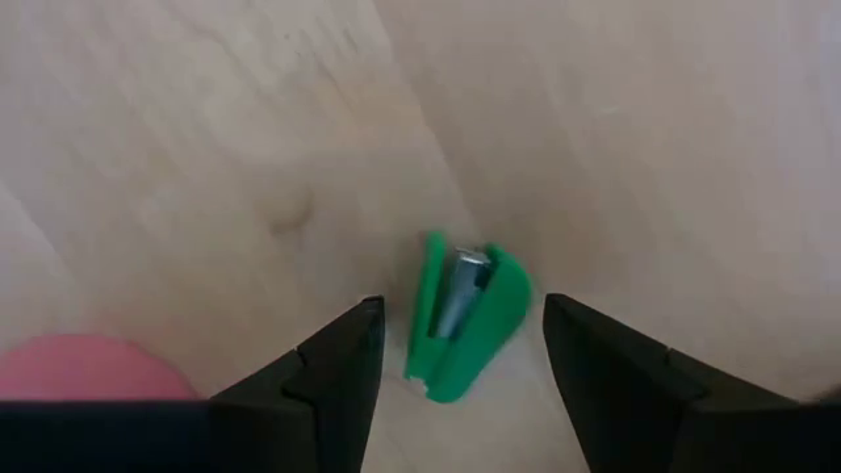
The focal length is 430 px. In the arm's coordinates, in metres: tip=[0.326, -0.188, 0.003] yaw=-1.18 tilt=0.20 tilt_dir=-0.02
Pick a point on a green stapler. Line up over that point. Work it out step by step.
Green stapler: at (460, 315)
Going straight down, the gripper lands at: (463, 311)
Offset right in the picture ~ -0.002 m
Offset up in the picture ~ 0.002 m
Picture right, in the arm's axes = (cos(yaw), sin(yaw)) = (cos(-1.18), sin(-1.18)) = (0.381, -0.925)
Picture up, in the arm's axes = (-sin(yaw), cos(yaw)) = (0.925, 0.381)
Move = offset right * picture right + offset up * picture up = -0.002 * (0.381, -0.925) + 0.002 * (0.925, 0.381) = (0.001, 0.003) m
Goal = tip + move = (0.326, -0.188) + (0.001, 0.003) = (0.327, -0.185) m
Length of the move = sqrt(0.001**2 + 0.003**2) = 0.003 m
Already lined up (within 0.02 m)? 0.003 < 0.02, so yes
